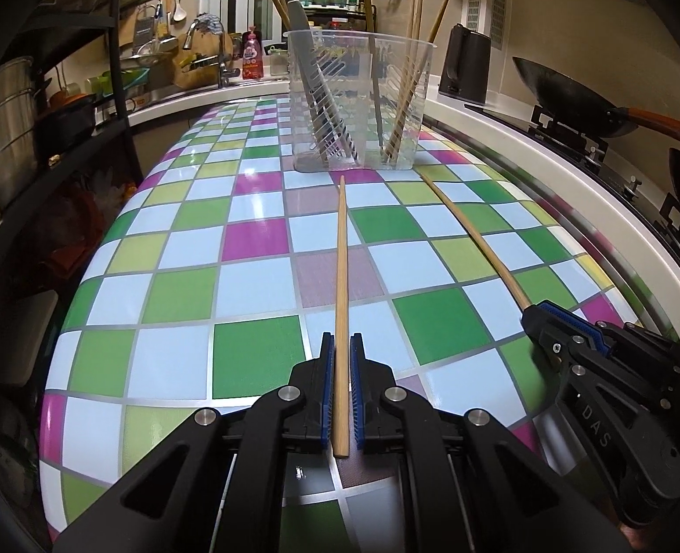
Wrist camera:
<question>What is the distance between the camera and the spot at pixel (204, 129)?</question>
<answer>Maybe 419 mm.</answer>
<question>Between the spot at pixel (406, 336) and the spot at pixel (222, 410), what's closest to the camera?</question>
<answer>the spot at pixel (222, 410)</answer>
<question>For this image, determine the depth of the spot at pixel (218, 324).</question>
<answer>That's 136 mm.</answer>
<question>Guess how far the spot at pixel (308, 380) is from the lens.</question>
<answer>Roughly 88 mm from the viewpoint.</answer>
